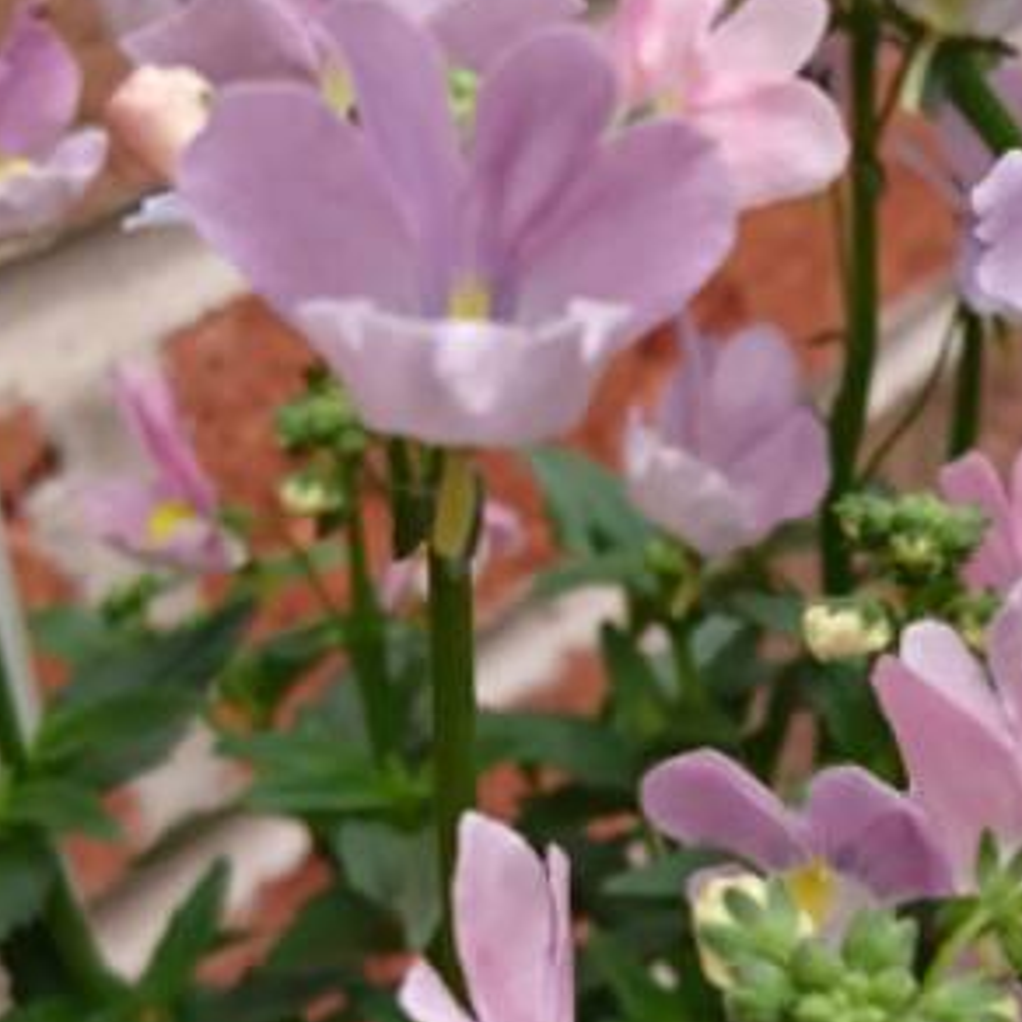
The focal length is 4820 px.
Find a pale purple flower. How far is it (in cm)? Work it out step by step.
Pixel: (463, 225)
Edge pixels: (183, 176), (708, 267)
Span in the image = sqrt((708 - 183)**2 + (267 - 176)**2) = 533 px
Physical span ~ 2.8 cm
Distance = focal length * physical span / span in the image = 4820 * 2.8 / 533 = 25.3 cm
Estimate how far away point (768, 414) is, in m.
0.374
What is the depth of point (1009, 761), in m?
0.268
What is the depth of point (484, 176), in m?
0.257
